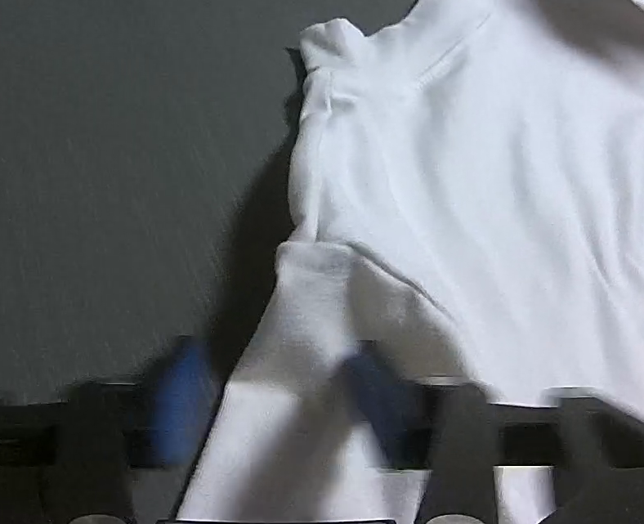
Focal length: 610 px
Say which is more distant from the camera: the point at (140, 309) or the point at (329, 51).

point at (329, 51)

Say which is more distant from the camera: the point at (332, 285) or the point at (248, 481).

point at (332, 285)

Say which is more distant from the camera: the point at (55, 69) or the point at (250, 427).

point at (55, 69)

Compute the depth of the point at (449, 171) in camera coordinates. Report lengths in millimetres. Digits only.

238

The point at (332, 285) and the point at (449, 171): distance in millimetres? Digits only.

84

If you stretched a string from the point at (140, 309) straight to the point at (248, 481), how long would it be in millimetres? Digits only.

65

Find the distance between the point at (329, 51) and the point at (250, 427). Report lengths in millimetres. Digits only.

174

